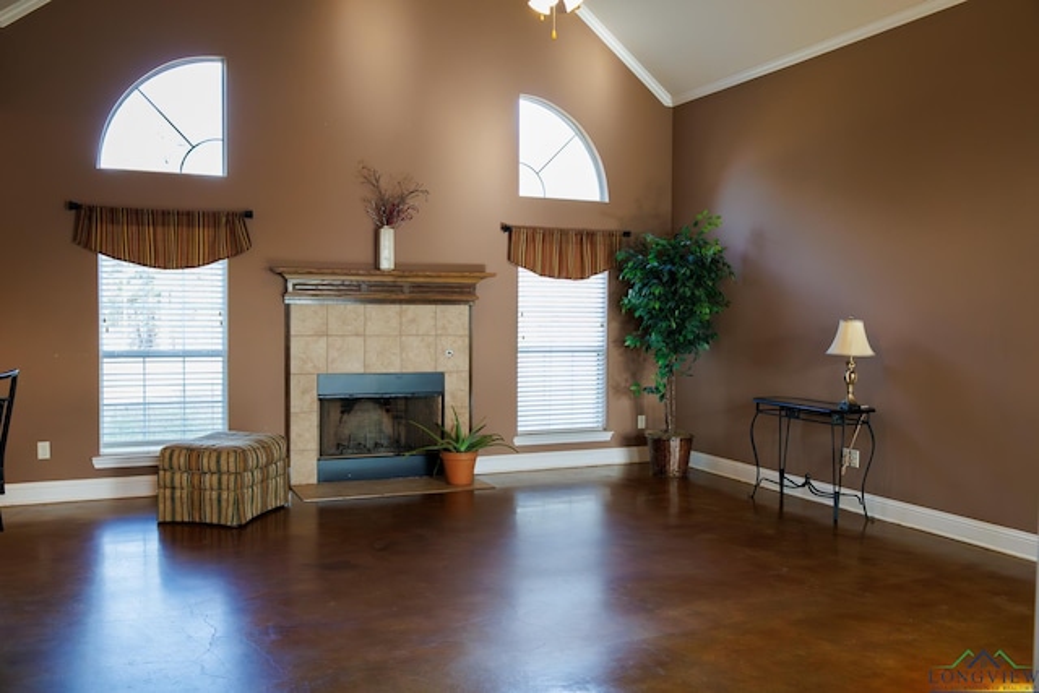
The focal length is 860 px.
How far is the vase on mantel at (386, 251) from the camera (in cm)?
647.7
